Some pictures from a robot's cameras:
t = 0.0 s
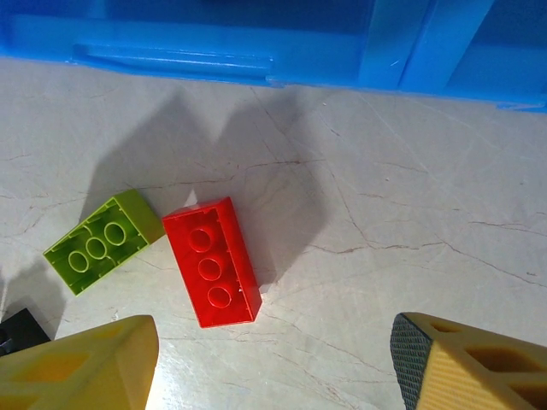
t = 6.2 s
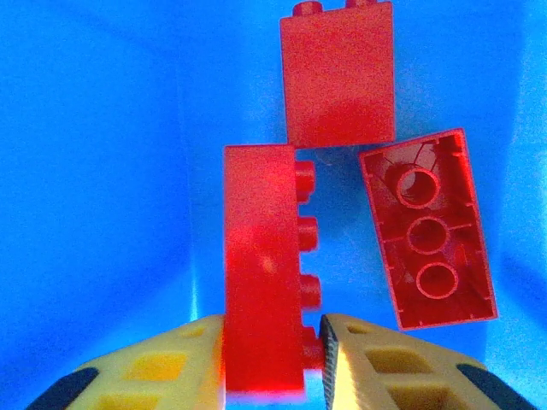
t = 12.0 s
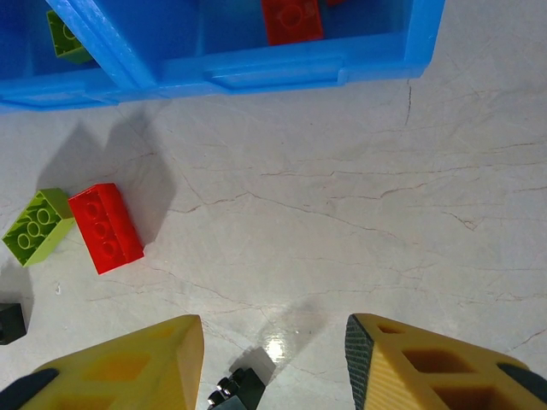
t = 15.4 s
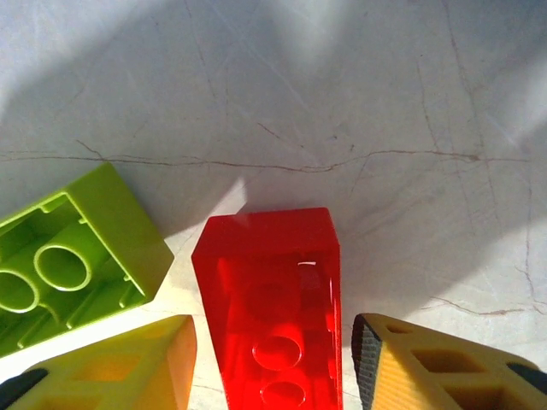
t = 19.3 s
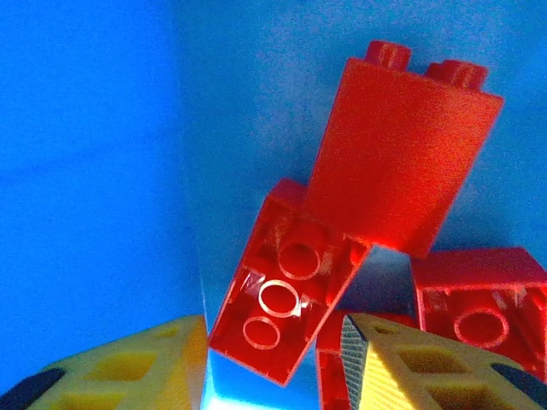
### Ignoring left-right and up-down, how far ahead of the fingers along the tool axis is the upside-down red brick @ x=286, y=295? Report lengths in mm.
16 millimeters.

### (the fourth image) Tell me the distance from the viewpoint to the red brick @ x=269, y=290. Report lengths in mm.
79 millimeters.

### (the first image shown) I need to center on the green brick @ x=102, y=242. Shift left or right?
Left.

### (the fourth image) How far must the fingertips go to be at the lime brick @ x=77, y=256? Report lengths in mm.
55 millimeters.

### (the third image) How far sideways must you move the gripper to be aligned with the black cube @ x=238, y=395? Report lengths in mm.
Left: 24 millimeters.

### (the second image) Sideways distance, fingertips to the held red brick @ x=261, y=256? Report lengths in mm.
Left: 3 millimeters.

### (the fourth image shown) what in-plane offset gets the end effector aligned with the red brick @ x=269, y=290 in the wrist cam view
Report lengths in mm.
Left: 1 millimeter, up: 20 millimeters.

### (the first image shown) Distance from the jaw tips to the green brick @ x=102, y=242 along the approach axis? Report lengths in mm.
86 millimeters.

